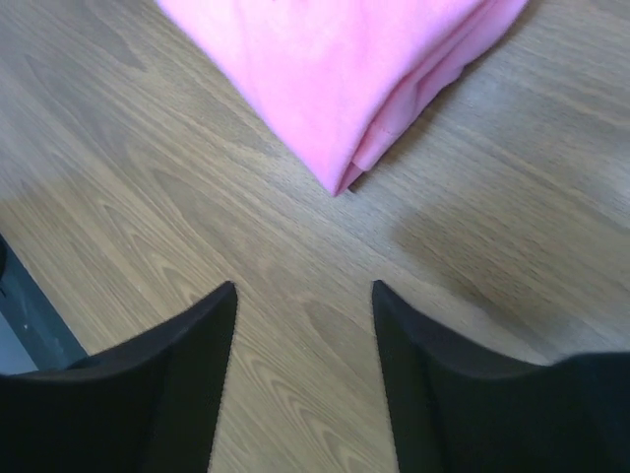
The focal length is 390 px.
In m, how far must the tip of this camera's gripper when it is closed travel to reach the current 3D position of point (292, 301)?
0.093

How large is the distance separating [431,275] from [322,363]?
9.1cm

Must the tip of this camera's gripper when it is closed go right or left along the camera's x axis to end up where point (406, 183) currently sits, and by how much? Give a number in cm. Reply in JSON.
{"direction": "right", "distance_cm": 4.8}

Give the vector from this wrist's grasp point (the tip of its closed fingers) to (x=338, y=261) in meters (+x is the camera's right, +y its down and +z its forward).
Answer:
(0.017, -0.007, 0.066)

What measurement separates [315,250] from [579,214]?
127 millimetres

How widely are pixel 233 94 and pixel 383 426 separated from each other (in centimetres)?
21.3

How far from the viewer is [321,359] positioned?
23.5 cm

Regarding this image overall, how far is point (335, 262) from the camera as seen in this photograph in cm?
21.7

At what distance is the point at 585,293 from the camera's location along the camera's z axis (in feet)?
0.503

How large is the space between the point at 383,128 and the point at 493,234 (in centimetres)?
6.6

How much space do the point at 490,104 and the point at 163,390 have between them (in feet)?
0.513

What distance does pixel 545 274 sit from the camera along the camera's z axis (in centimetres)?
16.0

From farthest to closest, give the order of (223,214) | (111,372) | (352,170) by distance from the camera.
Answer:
(223,214) → (352,170) → (111,372)

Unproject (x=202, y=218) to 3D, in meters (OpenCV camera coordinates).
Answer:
(-0.080, -0.015, 0.272)

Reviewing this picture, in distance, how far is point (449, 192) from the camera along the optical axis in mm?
175

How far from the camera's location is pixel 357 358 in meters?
0.220

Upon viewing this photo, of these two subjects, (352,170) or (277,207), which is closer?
(352,170)

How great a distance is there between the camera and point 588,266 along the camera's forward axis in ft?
0.496

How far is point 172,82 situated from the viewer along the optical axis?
0.861 ft

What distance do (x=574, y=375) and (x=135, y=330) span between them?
1.227ft

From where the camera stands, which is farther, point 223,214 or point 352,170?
point 223,214

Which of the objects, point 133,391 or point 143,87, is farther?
point 143,87

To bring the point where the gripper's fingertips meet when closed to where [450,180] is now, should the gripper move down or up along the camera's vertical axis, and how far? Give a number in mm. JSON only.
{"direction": "up", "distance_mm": 45}

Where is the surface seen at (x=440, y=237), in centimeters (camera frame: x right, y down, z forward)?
(5.8, -0.1, 18.1)

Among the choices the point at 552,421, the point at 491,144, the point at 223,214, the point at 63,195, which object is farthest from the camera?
the point at 63,195

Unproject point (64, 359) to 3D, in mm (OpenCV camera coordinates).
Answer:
(-299, 141, 455)

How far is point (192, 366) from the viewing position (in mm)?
97
